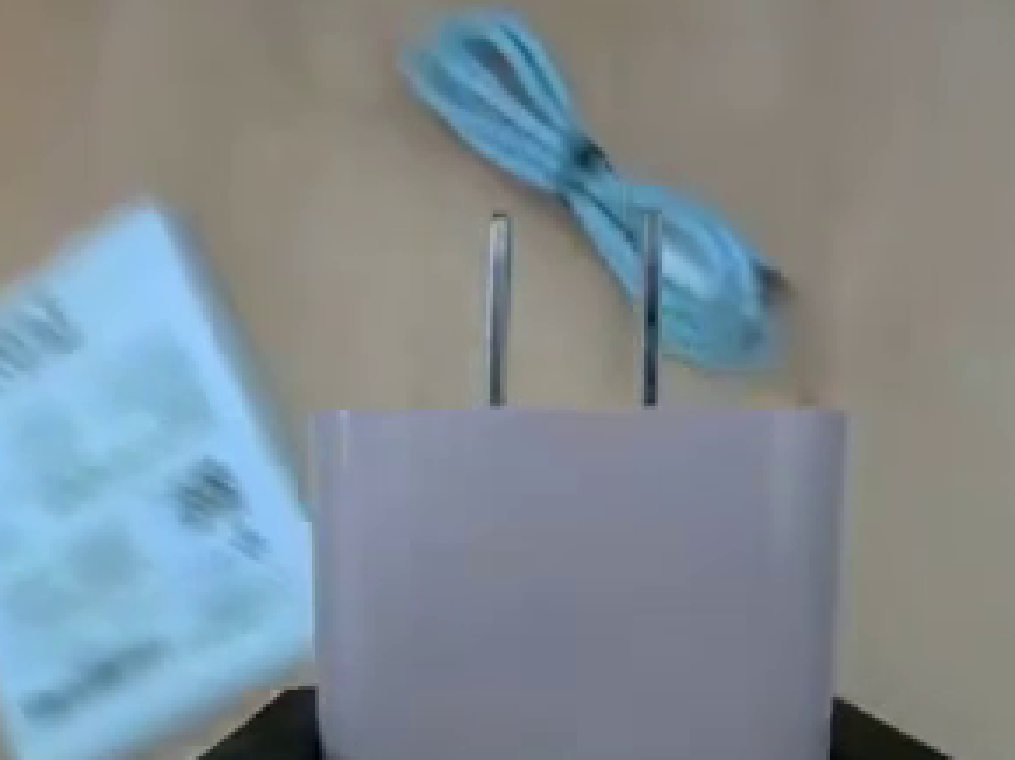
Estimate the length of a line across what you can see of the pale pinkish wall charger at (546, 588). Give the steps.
Physical span ≈ 4.1 cm
Edge pixels: (316, 577), (833, 603)
Apparent span = √((833 - 316)² + (603 - 577)²) = 518 px
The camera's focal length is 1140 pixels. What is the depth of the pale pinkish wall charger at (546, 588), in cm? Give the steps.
Depth = focal length × physical span / apparent span = 1140 × 4.1 / 518 = 9.0 cm
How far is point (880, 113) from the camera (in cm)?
24.8
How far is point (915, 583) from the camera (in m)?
0.225
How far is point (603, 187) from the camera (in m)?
0.245
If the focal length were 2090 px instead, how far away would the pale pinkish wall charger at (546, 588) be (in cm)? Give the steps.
Depth = focal length × physical span / apparent span = 2090 × 4.1 / 518 = 16.5 cm
